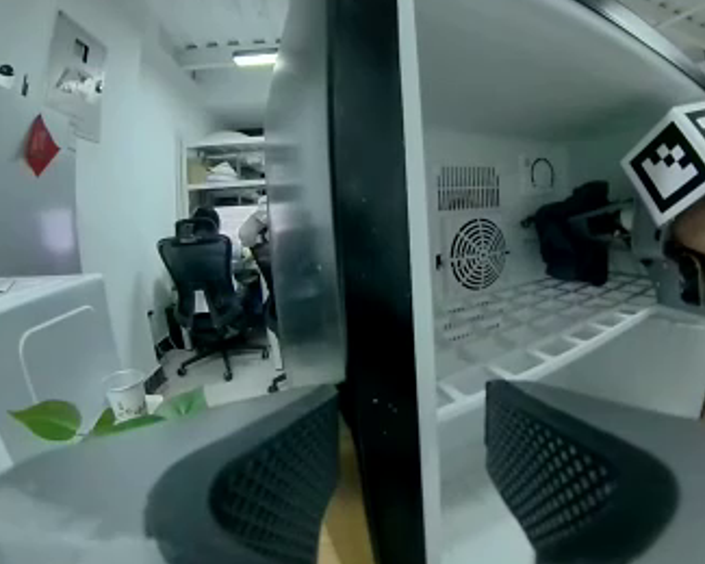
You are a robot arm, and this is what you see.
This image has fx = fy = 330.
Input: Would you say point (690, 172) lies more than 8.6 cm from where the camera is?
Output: Yes.
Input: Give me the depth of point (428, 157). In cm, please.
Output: 31.5 cm.
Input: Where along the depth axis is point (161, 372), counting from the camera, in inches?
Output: 101.0 in.
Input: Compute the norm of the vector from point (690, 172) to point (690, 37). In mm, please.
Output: 4047 mm.
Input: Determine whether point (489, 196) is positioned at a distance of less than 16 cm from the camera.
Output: No.
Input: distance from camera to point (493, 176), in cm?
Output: 34.4 cm.
